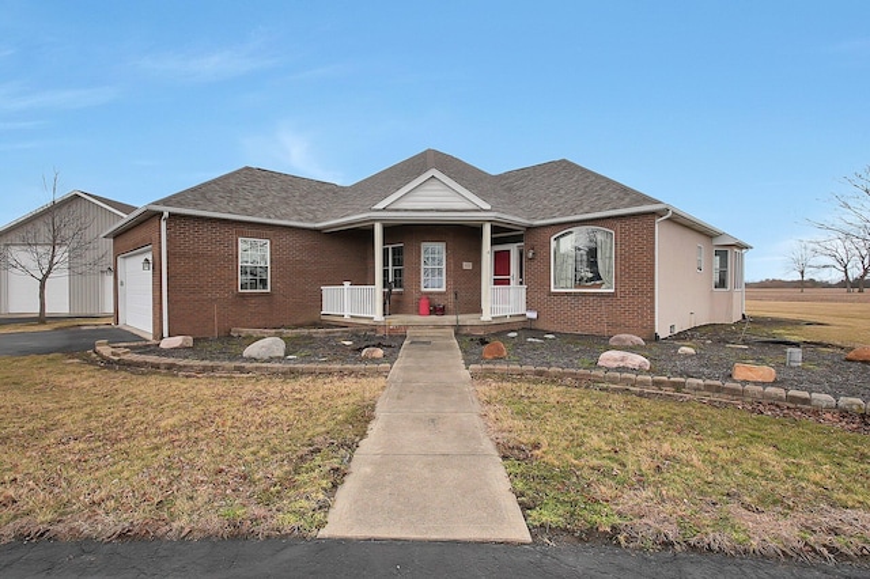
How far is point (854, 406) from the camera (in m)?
5.188
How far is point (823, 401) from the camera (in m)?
5.297
